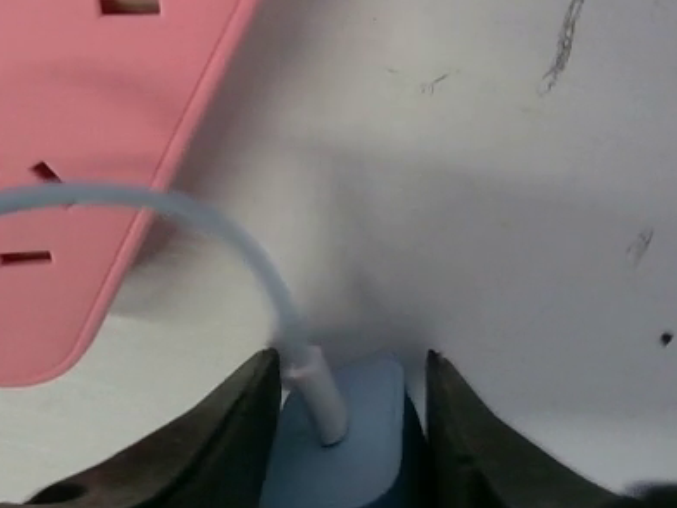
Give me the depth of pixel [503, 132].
11.7 cm
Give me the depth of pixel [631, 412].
14.3 cm
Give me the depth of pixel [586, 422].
14.5 cm
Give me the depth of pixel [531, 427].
14.6 cm
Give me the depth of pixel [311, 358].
12.7 cm
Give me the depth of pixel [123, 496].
7.4 cm
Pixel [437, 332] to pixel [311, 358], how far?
2.7 cm
